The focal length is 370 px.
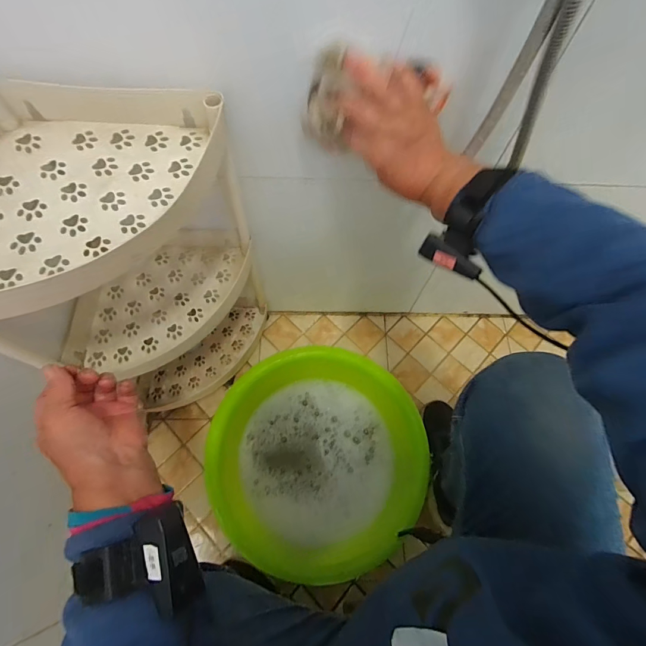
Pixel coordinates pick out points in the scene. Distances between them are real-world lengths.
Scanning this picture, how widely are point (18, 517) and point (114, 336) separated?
9.83 inches

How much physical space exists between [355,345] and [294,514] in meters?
0.379

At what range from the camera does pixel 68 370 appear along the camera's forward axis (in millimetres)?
343

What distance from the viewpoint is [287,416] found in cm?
77.3

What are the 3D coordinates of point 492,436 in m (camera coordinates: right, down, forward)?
(0.199, 0.133, 0.434)

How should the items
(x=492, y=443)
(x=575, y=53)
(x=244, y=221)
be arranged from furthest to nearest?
(x=575, y=53), (x=244, y=221), (x=492, y=443)

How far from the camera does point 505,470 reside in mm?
416

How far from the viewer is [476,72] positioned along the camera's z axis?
0.378 m

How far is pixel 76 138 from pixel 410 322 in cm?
71.7

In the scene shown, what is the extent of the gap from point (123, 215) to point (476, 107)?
1.286ft

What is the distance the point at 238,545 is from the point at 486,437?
16.72 inches

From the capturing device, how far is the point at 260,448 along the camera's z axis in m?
0.741

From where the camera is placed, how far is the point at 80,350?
21.65 inches

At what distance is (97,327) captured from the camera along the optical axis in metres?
0.572

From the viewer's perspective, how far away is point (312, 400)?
2.564 ft

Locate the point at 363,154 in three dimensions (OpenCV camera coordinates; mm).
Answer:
(43, -179, 394)

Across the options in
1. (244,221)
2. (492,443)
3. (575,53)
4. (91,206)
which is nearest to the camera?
(91,206)

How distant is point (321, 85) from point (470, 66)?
153 millimetres

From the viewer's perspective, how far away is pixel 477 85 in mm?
388

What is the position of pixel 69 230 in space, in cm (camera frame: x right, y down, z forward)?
(-25.0, -9.1, 36.4)

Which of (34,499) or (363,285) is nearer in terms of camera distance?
(34,499)

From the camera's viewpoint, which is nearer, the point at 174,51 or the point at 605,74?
the point at 174,51

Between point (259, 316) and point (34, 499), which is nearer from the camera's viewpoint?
point (34, 499)
